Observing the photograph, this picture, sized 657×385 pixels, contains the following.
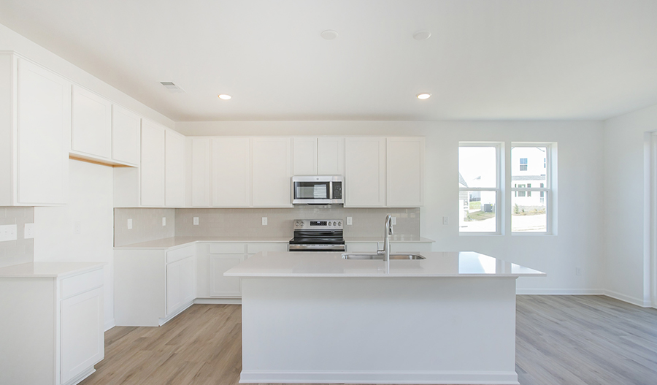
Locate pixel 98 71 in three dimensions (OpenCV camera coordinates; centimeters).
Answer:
(-212, -112, 296)

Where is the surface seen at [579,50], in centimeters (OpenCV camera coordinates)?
(197, -111, 251)

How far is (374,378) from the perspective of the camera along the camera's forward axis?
2.35 meters

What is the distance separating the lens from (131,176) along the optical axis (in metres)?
3.43

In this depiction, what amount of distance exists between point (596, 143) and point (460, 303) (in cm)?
411

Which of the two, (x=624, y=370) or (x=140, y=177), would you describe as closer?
(x=624, y=370)

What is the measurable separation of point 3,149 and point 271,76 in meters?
2.01

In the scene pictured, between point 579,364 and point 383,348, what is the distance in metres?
1.71

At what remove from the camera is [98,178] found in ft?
10.6

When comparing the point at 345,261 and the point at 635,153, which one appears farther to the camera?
the point at 635,153

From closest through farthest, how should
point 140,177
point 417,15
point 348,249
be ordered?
point 417,15 < point 140,177 < point 348,249

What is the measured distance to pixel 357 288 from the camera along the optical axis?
2.38m

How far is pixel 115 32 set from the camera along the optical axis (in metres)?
2.26

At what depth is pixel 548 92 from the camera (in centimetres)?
347

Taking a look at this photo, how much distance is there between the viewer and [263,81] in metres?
3.16

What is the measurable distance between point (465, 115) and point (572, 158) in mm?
1852

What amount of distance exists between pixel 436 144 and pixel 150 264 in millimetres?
4039

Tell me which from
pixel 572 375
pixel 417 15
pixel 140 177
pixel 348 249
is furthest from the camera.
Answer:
pixel 348 249

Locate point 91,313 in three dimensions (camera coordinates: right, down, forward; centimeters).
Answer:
(-180, 92, 244)

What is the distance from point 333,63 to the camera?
2.76 meters

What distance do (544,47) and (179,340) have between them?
4060mm

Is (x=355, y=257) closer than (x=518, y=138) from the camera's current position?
Yes

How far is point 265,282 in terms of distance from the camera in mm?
2357
